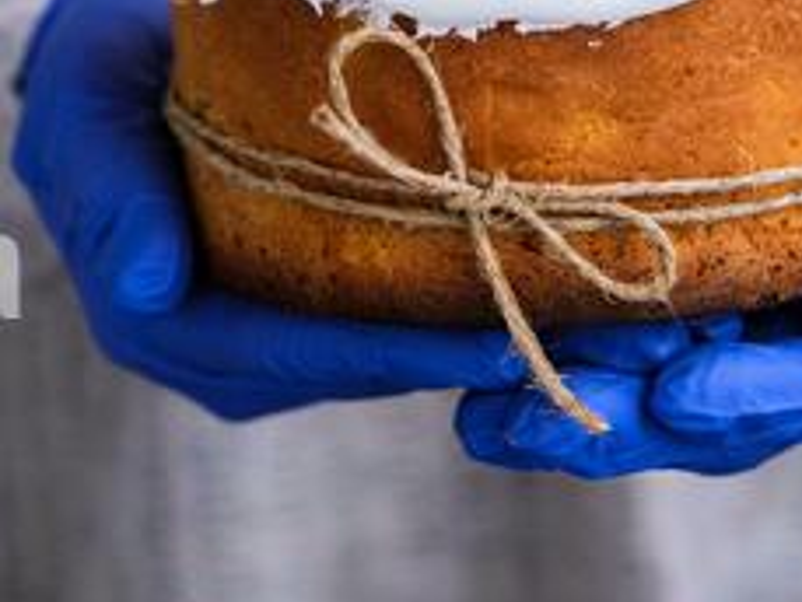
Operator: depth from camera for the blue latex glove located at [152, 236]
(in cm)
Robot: Around 67.9 centimeters.
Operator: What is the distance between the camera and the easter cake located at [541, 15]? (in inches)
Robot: Around 24.5 inches.
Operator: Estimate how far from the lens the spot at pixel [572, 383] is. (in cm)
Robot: Around 63.8 centimeters.
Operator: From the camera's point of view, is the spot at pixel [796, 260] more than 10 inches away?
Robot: Yes.
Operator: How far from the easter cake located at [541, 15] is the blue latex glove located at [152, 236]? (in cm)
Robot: Around 11.1 centimeters.
